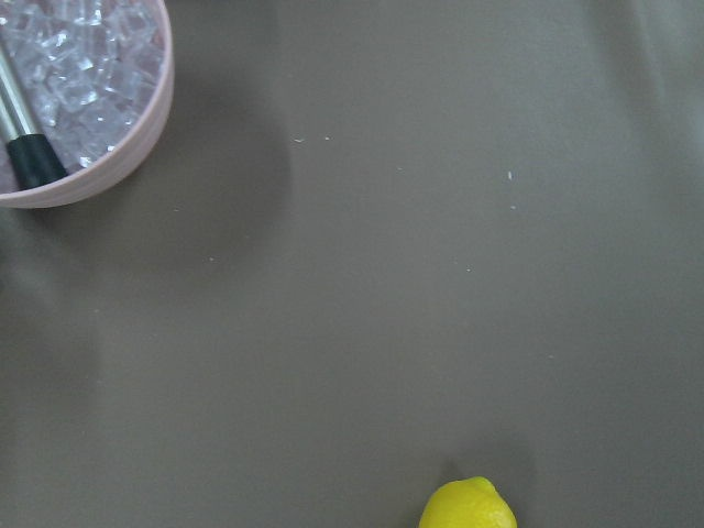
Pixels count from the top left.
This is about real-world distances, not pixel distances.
- the spot at (534,455)–the spot at (578,123) distance: 28.0 centimeters
- farther target (the spot at (96,135), the spot at (650,232)): the spot at (650,232)
- the spot at (200,226) depth estimate: 40.3 centimeters
- closest to lens, the spot at (534,455) or the spot at (578,123): the spot at (534,455)
- the spot at (153,260) range from camera: 39.5 centimeters
- distance camera to the spot at (209,66): 43.3 centimeters
